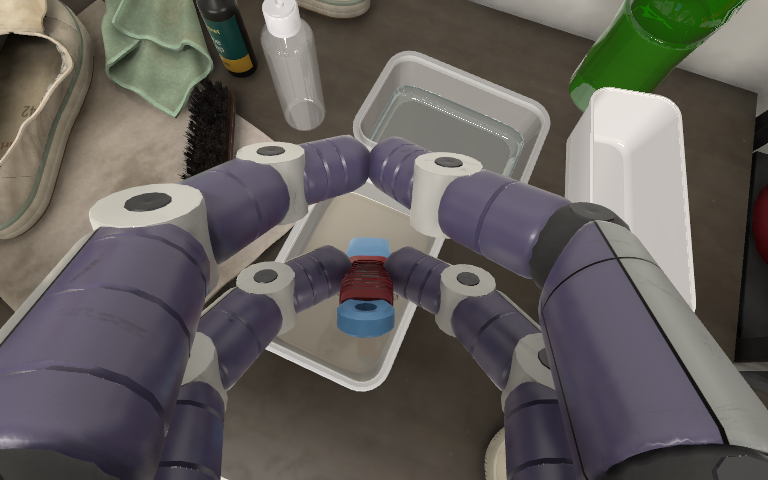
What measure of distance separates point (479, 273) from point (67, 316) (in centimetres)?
15.9

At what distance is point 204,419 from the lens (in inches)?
4.88

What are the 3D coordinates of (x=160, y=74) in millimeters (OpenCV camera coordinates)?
(-255, -189, 460)

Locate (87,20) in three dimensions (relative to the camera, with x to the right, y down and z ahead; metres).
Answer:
(-0.357, -0.264, 0.485)

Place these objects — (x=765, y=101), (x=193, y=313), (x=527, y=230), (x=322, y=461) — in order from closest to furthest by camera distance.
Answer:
(x=193, y=313), (x=527, y=230), (x=322, y=461), (x=765, y=101)

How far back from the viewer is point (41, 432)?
5.3cm

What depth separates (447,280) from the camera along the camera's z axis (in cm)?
18.7

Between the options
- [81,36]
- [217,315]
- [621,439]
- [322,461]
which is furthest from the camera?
[81,36]

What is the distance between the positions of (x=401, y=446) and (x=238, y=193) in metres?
0.310

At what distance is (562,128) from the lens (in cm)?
46.9

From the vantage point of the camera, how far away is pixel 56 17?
1.413 feet

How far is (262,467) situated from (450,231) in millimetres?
314

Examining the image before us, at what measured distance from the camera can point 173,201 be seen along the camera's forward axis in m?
0.112

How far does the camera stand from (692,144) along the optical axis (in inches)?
18.51

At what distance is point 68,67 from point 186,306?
1.397 feet

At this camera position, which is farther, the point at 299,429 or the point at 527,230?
the point at 299,429

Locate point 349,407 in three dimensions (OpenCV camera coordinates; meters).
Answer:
(-0.031, 0.152, 0.366)

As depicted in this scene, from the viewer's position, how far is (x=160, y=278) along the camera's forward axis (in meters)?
0.086

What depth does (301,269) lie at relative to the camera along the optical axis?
192mm

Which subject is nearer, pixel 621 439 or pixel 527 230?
pixel 621 439

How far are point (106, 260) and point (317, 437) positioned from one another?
322mm

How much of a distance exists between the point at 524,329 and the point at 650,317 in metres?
0.087

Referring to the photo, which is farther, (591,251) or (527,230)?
(527,230)
